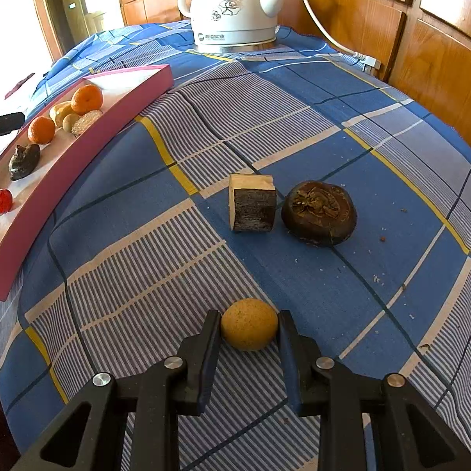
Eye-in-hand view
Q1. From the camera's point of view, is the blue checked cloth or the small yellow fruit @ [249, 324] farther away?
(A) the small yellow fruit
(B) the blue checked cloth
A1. (B) the blue checked cloth

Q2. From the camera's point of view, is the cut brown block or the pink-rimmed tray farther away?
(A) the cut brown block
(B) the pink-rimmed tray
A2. (B) the pink-rimmed tray

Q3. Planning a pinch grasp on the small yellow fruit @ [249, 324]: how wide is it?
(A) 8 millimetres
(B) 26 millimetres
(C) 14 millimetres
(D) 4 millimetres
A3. (B) 26 millimetres

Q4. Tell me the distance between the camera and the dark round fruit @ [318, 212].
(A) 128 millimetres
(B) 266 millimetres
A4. (A) 128 millimetres

